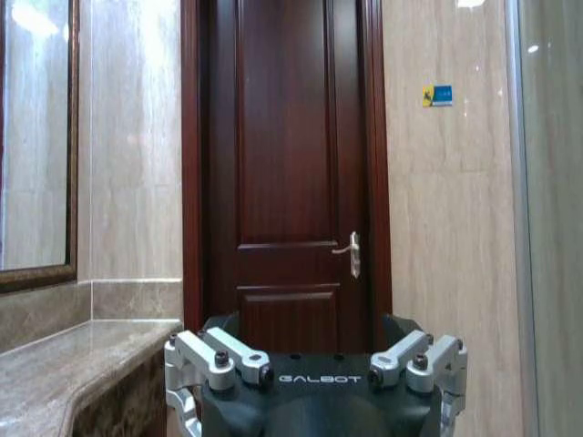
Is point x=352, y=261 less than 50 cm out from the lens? no
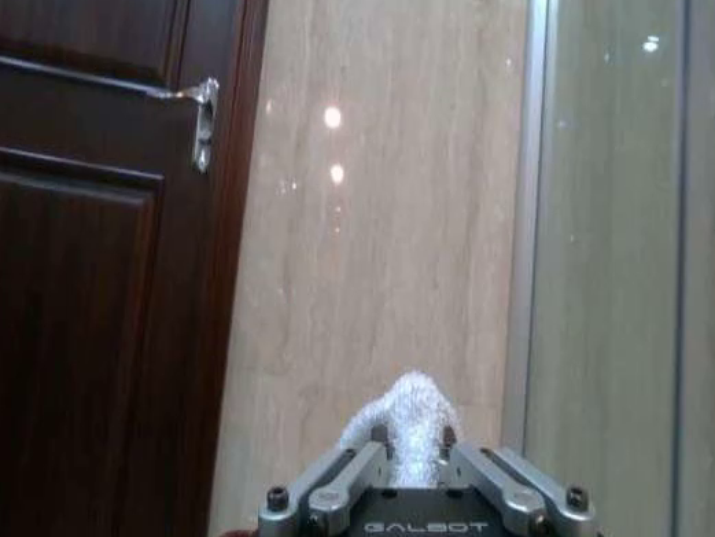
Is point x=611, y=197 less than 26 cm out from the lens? no
